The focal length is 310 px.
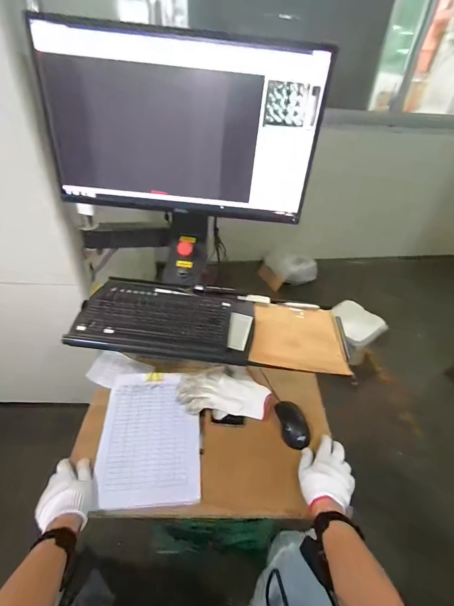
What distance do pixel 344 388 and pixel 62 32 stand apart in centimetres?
172.6

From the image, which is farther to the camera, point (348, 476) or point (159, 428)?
point (159, 428)

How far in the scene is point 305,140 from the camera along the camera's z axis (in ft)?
2.06

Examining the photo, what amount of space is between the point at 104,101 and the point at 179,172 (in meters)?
0.19

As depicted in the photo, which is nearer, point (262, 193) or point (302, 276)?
point (262, 193)

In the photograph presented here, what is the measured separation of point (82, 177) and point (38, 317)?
70.7 cm

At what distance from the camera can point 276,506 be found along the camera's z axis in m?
0.57

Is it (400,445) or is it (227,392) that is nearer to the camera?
(227,392)

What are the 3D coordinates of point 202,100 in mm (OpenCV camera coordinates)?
(-48, -399, 612)

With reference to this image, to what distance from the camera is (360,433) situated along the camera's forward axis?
5.345 feet

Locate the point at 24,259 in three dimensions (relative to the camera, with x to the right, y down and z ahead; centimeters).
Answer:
(-70.8, -15.1, 108.5)

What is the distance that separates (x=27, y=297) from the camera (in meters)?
1.14

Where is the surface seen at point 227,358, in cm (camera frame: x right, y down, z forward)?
(0.1, 11.1, 62.2)

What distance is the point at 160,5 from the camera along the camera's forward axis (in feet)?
4.58

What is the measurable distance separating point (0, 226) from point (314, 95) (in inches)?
38.85

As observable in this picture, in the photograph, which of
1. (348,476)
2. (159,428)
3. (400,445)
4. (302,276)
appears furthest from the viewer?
(302,276)

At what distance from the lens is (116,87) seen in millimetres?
605

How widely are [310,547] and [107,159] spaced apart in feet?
2.76

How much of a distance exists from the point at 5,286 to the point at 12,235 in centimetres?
19.2

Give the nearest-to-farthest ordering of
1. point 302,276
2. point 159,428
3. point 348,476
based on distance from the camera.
point 348,476, point 159,428, point 302,276

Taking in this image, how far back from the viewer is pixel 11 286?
1104 mm

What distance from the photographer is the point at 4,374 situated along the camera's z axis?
3.870ft

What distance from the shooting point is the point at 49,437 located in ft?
4.18
